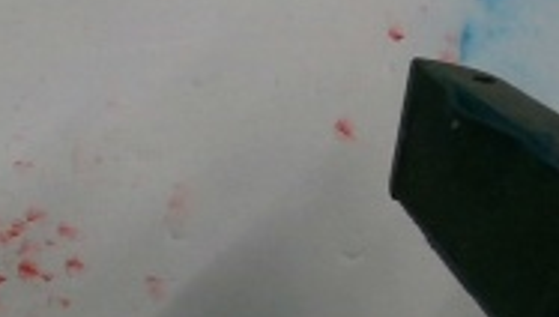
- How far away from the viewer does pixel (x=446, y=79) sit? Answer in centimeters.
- 10.2 cm.
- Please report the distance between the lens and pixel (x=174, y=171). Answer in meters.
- 0.149 m.
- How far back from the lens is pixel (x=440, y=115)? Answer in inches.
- 4.0 in.
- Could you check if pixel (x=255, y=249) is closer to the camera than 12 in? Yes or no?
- Yes.
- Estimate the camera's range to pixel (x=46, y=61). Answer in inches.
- 6.5 in.
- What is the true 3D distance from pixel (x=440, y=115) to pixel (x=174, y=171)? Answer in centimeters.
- 6.7 cm.
